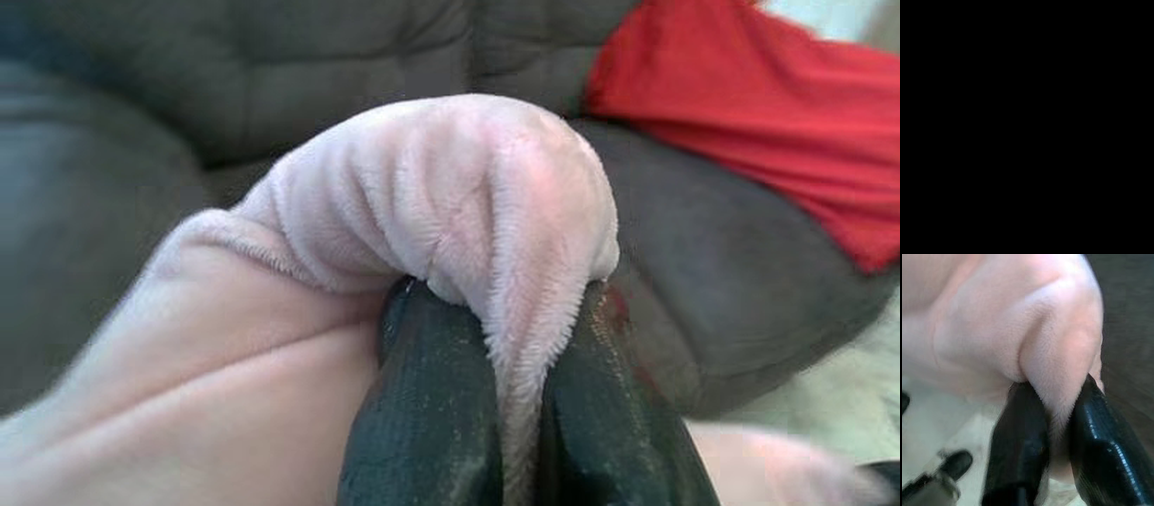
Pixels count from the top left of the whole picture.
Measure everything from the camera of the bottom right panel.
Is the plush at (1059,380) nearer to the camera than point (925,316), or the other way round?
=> The plush at (1059,380) is nearer.
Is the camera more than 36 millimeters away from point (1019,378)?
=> Yes
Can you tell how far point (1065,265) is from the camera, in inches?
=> About 2.8 inches.
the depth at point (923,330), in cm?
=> I'd estimate 9.7 centimeters.
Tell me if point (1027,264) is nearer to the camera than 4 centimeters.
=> No
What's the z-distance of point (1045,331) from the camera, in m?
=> Around 0.061 meters.
